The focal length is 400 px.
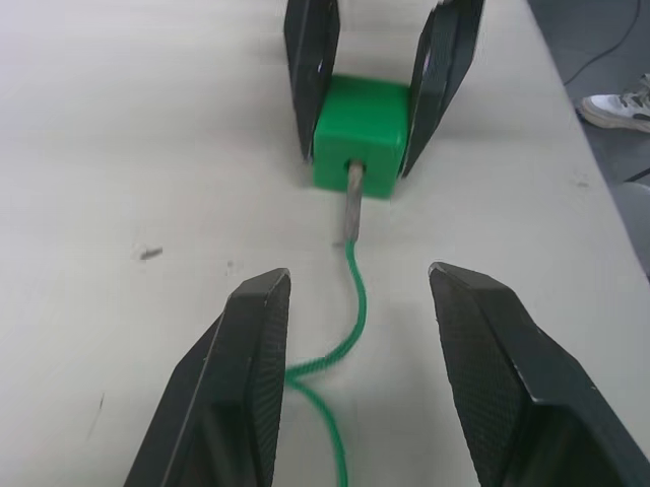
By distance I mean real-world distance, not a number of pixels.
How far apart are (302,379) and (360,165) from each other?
0.221 ft

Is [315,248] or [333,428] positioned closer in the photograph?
[333,428]

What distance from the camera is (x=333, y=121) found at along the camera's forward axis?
0.124m

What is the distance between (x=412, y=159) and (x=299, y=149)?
0.148ft

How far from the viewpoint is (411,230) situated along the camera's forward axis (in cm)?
13.4

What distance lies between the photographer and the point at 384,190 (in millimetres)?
136

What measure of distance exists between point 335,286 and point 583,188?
0.103m

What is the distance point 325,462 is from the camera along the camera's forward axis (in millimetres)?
96

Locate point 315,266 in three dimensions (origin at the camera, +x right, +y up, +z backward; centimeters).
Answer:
(-0.3, -0.8, -12.5)

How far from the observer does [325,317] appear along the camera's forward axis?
0.115m

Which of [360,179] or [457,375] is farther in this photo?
[360,179]

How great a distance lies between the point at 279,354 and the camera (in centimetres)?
8.2

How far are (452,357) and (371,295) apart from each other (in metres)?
0.038

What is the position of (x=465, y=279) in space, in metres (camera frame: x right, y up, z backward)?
(0.029, -0.008, -0.081)

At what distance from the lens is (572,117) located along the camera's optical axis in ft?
0.554

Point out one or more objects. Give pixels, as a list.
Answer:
- thin green lace [363,297]

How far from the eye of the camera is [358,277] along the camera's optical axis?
0.123 m

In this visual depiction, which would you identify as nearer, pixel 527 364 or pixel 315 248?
pixel 527 364
